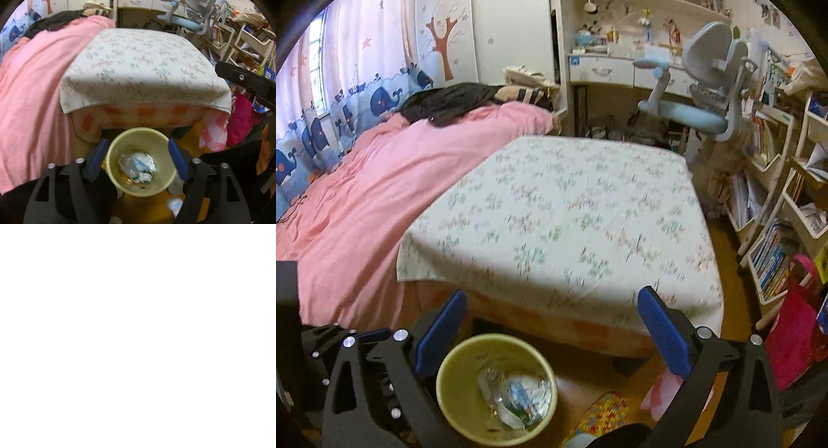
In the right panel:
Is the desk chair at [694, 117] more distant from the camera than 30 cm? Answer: Yes.
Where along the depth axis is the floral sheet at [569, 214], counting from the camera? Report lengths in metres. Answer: 0.328 m, roughly.
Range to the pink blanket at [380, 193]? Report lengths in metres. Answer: The pink blanket at [380, 193] sits about 0.338 m away.
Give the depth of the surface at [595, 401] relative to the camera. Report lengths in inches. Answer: Close to 15.9 in.
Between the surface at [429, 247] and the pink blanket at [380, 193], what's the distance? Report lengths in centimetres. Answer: approx 20.7 cm
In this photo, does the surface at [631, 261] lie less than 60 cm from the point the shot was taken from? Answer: Yes.
